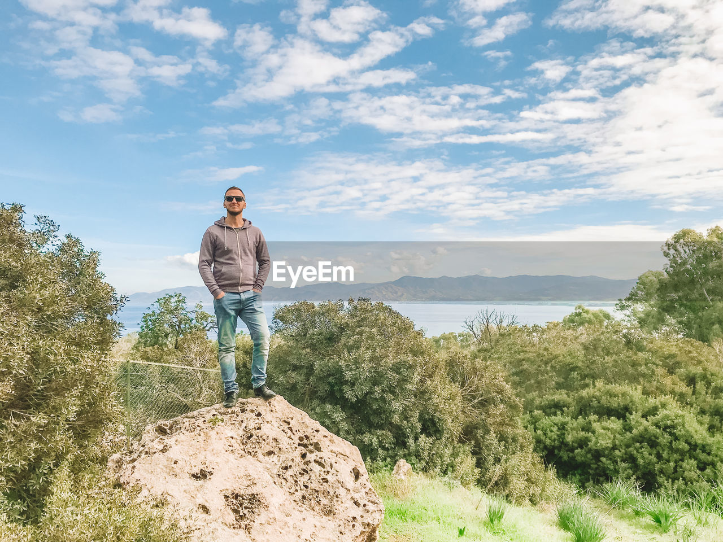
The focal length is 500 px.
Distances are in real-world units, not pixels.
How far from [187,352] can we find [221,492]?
44.1ft

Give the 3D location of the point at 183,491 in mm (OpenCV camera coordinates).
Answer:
(-1805, 2234, 5035)

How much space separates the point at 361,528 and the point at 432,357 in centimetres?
1201

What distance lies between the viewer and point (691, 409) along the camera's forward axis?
788 inches

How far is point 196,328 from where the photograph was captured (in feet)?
73.0

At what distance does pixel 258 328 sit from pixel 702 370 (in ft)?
75.2

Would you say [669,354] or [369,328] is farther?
[669,354]

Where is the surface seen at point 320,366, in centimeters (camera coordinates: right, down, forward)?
(-133, 310, 1609)

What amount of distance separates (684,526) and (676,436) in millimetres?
9118

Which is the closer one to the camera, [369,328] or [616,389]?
[369,328]

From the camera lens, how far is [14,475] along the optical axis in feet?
19.0

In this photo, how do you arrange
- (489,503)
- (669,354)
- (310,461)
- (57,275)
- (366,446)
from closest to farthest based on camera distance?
(310,461) < (57,275) < (489,503) < (366,446) < (669,354)

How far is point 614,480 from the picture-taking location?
60.3ft

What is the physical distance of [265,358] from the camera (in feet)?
23.0

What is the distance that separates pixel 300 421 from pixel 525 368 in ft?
73.4

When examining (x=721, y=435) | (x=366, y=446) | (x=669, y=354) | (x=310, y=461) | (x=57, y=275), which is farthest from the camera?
(x=669, y=354)

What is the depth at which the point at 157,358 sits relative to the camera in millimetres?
19109

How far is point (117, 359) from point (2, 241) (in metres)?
2.89

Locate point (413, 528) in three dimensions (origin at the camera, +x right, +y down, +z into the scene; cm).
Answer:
(83, 412, 796)

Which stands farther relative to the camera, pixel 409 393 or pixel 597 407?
pixel 597 407

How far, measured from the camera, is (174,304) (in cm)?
2264

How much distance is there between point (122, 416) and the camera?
7195 mm

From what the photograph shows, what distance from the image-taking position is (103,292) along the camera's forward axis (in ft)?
26.1
